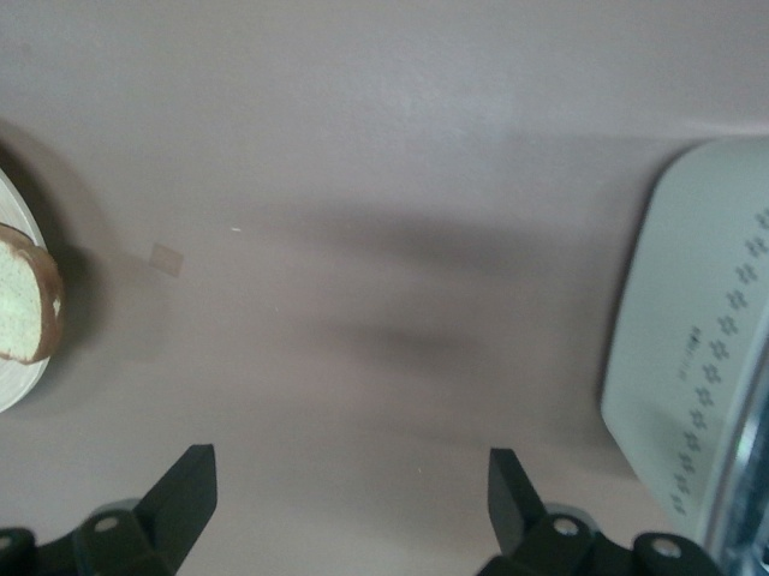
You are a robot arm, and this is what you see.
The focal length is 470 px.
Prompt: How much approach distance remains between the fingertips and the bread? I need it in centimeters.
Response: 20.9

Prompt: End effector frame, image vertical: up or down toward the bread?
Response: up

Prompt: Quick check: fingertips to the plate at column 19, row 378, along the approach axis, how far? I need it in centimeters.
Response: 25.2

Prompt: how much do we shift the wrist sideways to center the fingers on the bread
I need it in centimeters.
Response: left 27.0

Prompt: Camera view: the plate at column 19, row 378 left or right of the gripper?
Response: left

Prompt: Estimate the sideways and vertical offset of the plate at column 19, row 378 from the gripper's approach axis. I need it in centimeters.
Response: left 32.0 and down 5.0

